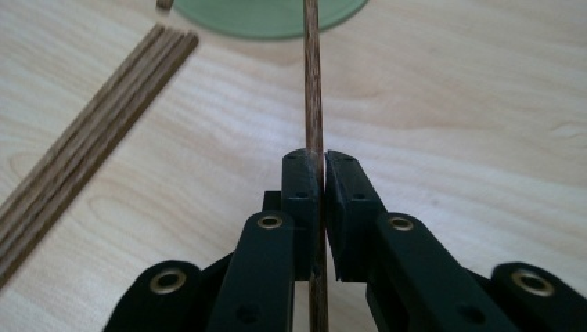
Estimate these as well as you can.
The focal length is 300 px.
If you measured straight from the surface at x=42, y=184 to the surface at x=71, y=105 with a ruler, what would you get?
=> 1.9 inches.
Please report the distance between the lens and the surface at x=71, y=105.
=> 6.6 inches.
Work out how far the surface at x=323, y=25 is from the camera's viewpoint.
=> 7.5 inches.
